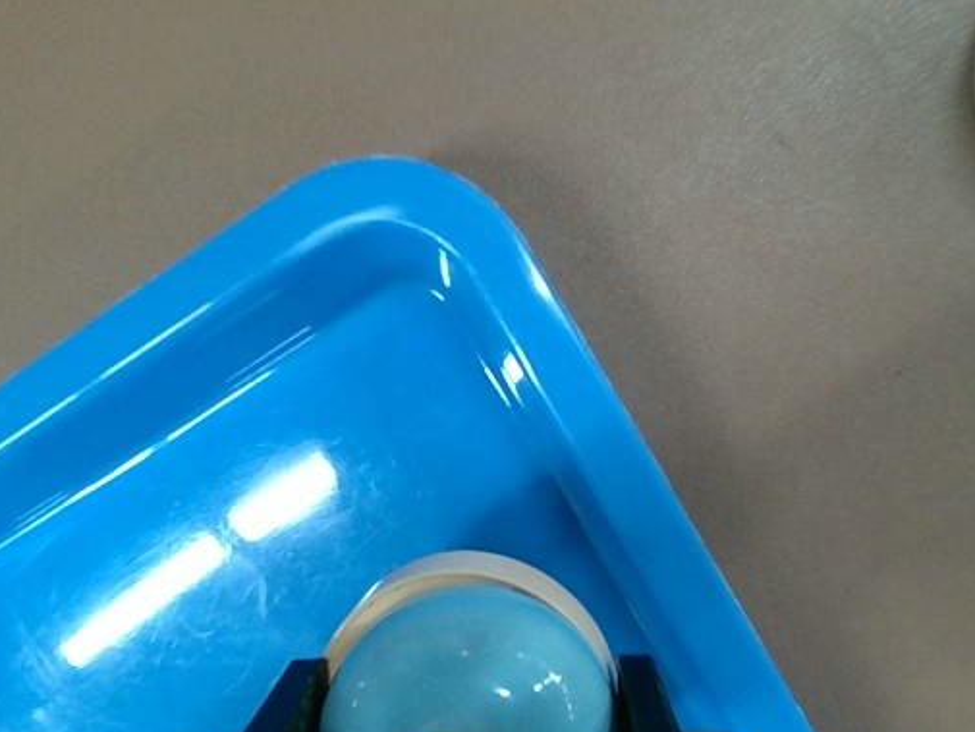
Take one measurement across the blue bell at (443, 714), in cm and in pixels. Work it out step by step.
True span: about 5.3 cm
Opposite edges: (323, 714), (612, 714)
Apparent span = 612 - 323 = 289 px
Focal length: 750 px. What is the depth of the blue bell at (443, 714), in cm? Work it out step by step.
Distance = focal length * true span / apparent span = 750 * 5.3 / 289 = 13.8 cm
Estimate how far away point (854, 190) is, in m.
0.17
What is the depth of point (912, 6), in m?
0.17
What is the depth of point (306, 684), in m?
0.14
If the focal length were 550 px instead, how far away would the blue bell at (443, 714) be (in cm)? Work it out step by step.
Distance = focal length * true span / apparent span = 550 * 5.3 / 289 = 10.1 cm
